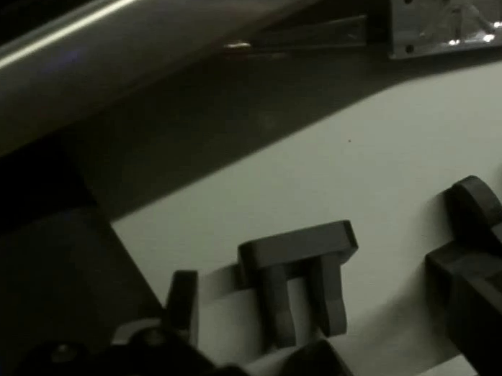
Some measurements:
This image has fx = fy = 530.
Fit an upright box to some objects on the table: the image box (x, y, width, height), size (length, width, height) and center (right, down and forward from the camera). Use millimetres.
black plastic bracket: [238, 221, 120, 126]; [43, 40, 23]; [18, 34, 197] mm

